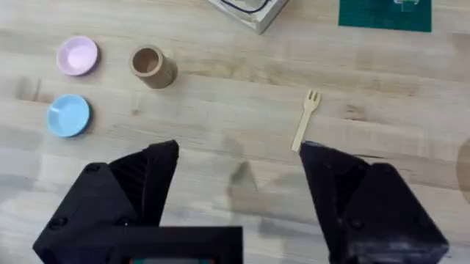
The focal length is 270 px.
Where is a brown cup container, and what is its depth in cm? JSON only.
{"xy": [150, 64], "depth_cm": 47.4}
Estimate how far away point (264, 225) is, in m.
0.43
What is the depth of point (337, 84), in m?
0.47
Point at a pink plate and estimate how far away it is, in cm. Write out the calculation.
Pixel: (76, 56)
Endpoints: (56, 56), (99, 56)
Apparent span = 99 - 56 = 43 px
Real span ≈ 8.5 cm
Depth = focal length * real span / apparent span = 270 * 8.5 / 43 = 53.4 cm
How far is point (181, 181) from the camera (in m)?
0.46
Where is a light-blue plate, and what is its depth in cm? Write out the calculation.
Pixel: (68, 115)
Endpoints: (47, 115), (92, 115)
Apparent span = 92 - 47 = 45 px
Real span ≈ 8.4 cm
Depth = focal length * real span / apparent span = 270 * 8.4 / 45 = 50.4 cm
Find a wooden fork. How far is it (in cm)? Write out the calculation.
Pixel: (303, 118)
Endpoints: (295, 151), (315, 90)
Apparent span = sqrt((315 - 295)^2 + (151 - 90)^2) = 64 px
Real span ≈ 11.4 cm
Depth = focal length * real span / apparent span = 270 * 11.4 / 64 = 48.1 cm
